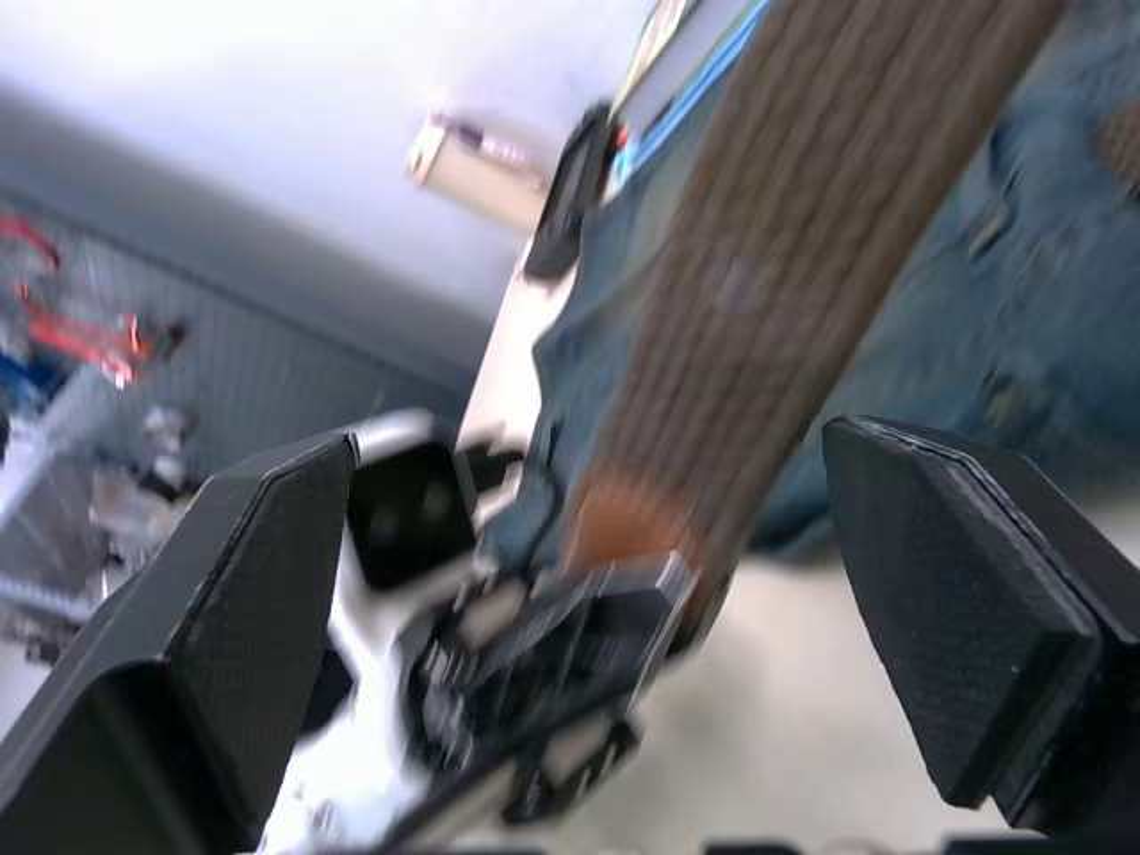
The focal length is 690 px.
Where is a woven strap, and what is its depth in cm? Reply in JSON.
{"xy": [861, 102], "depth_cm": 10.1}
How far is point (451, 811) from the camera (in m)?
0.161
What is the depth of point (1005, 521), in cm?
6.7
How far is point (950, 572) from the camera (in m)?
0.071
